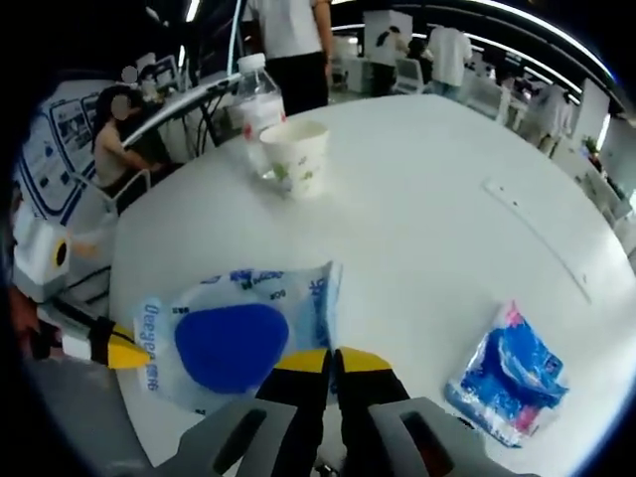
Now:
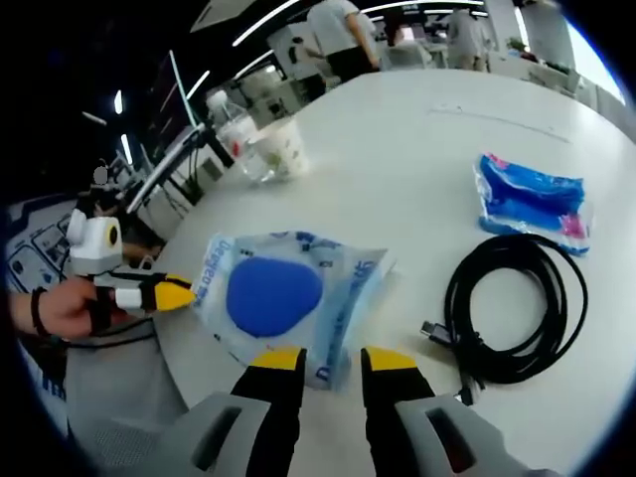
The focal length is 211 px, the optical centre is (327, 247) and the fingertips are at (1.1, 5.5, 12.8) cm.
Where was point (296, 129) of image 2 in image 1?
[324, 145]
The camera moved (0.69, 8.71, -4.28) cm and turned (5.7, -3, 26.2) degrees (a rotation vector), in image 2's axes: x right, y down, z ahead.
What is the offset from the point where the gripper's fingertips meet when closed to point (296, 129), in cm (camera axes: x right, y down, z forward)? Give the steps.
Same point in image 1: (324, 145)
Lens distortion: too large to triangulate
Estimated depth ≈ 25.7 cm
Right of the camera ≈ -4.3 cm
Down from the camera ≈ -16.3 cm
From the fingertips = (right, down, depth) - fingertips = (-4.3, -16.3, 25.7) - (1.1, 5.5, 12.8) = (-5.4, -21.8, 12.9) cm
If I closed now, would that point be between the fingertips? no
